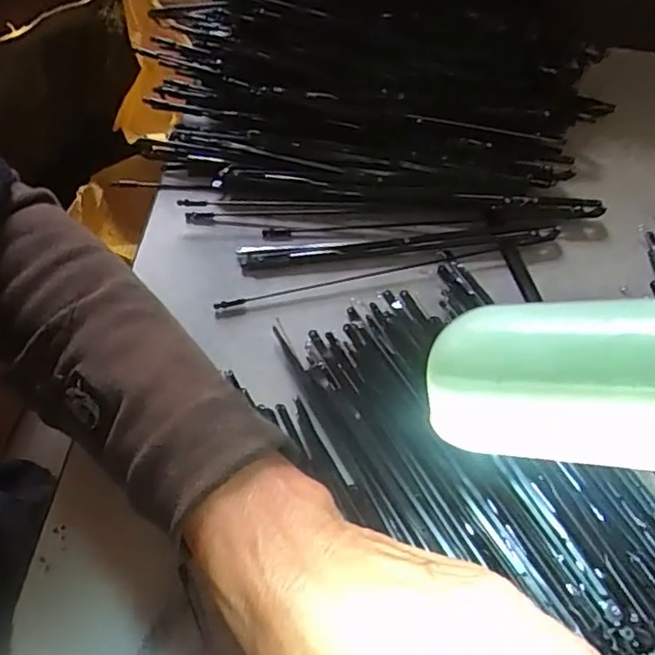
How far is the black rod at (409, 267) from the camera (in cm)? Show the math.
Edge pixels: (220, 301), (547, 242)
Real size ≈ 18.9 cm
Size in the image = sqrt((547 - 220)^2 + (301 - 242)^2) = 332 px
Focal length ≈ 610 px
Distance from the camera = focal length * real size / size in the image = 610 * 18.9 / 332 = 34.7 cm
